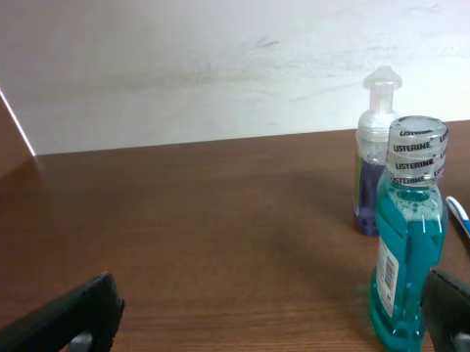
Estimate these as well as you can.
### Poking the bottle seen at 411,209 so it moves away from the image's vertical centre line: right or left side?
Left.

### Nudging the bottle seen at 411,209 sideways with fingers on its left side in the camera's view: toward the gripper or away from the gripper?
Away from the gripper.

